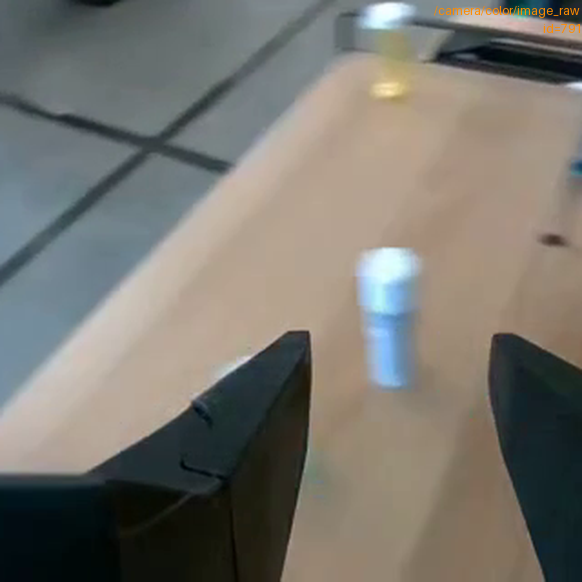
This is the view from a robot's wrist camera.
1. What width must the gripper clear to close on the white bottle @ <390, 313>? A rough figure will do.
~0.02 m
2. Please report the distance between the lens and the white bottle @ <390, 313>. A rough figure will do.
~0.22 m
